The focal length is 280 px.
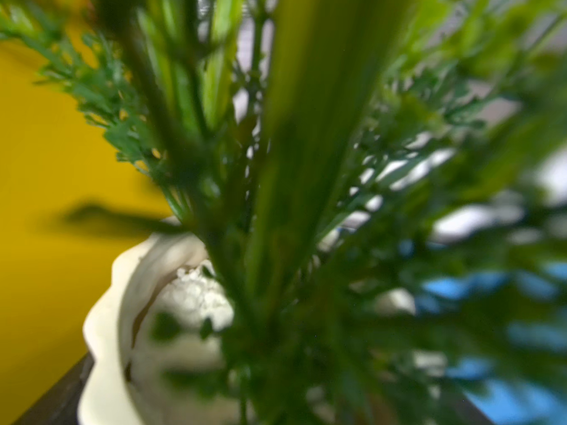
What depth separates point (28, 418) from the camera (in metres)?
0.052

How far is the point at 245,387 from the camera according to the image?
0.072 m

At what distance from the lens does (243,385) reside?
0.072 metres

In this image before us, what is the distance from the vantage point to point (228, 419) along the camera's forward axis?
0.209 feet

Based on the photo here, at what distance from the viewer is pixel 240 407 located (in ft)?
0.228

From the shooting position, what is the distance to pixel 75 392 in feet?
0.198

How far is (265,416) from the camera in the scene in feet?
0.217

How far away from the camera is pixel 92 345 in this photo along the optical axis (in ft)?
0.213

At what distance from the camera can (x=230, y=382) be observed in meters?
0.075
